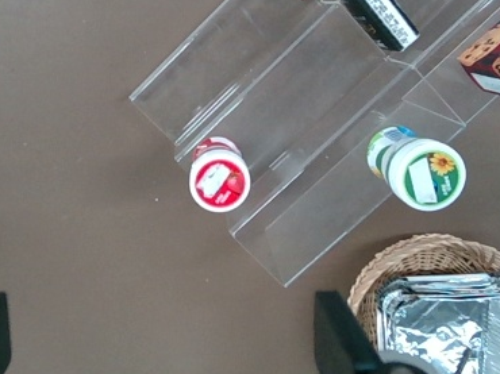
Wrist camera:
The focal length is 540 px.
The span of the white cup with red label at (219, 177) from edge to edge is 5 centimeters.
